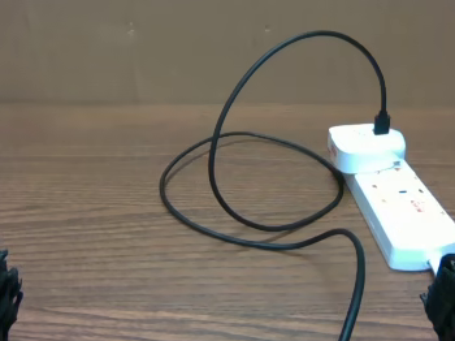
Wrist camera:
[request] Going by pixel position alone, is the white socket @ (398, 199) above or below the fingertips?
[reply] above
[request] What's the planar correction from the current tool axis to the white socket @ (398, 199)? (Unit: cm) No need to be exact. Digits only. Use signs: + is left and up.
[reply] (-15, -15)
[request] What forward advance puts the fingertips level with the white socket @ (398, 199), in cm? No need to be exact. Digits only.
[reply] 24
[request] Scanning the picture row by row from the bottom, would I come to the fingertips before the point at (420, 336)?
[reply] no
